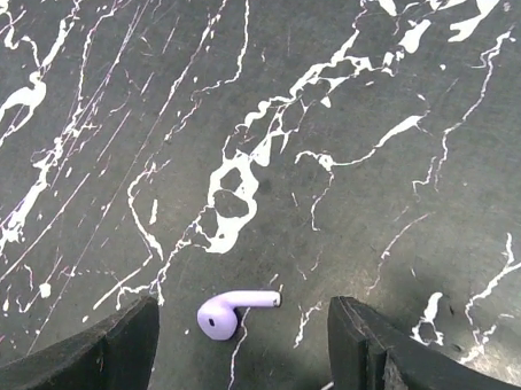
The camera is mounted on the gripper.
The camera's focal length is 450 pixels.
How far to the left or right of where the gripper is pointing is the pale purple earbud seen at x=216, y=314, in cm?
left by 1.1 cm
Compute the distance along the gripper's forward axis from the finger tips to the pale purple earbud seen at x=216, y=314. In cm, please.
1.1 cm
